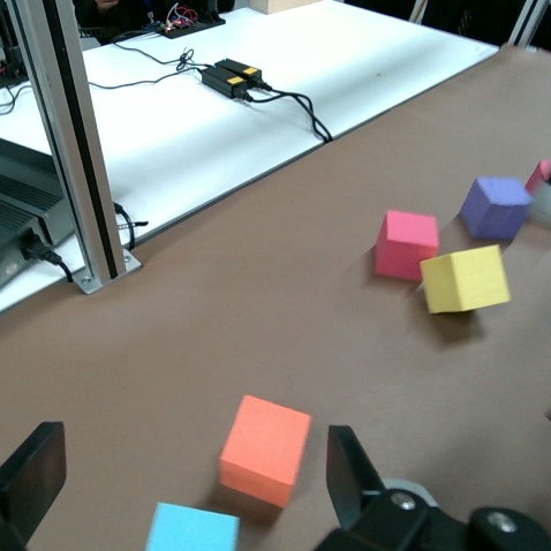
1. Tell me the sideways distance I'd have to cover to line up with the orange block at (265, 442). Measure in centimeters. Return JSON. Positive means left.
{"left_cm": -4.3}
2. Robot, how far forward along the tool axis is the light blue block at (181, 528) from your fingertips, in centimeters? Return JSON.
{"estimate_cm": 14.5}
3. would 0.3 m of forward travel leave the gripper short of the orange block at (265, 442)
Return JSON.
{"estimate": false}
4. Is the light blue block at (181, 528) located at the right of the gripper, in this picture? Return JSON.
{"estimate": false}
